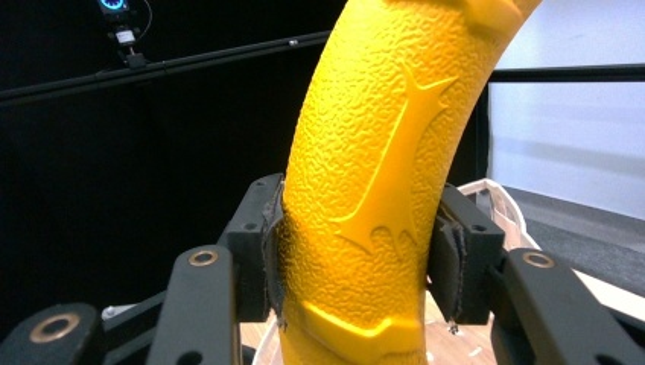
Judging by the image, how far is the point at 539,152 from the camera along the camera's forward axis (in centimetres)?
150.4

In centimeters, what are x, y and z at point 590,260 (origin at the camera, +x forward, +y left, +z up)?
(124.7, -102.3, -29.9)

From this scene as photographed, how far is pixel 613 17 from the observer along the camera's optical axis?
1085 mm

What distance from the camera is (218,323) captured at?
0.054m

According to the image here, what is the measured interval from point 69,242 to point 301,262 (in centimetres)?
123.8

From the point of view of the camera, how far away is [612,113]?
1.232 meters

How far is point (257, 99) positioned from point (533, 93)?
3.880ft

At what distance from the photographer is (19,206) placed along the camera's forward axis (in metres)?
0.935

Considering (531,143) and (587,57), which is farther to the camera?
(531,143)

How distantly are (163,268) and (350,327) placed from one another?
1322 mm

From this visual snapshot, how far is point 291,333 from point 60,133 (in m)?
1.161

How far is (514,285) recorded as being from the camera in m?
0.066

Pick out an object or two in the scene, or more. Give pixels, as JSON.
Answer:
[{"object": "ring", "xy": [379, 183]}]

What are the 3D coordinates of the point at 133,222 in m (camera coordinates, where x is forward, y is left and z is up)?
(1.128, 0.647, -0.140)

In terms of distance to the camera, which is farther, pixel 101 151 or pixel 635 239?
pixel 635 239

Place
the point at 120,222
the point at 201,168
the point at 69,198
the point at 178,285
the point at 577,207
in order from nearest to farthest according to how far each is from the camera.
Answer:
the point at 178,285
the point at 69,198
the point at 120,222
the point at 201,168
the point at 577,207

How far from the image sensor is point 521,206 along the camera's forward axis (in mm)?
1651

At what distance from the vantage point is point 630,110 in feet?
3.890
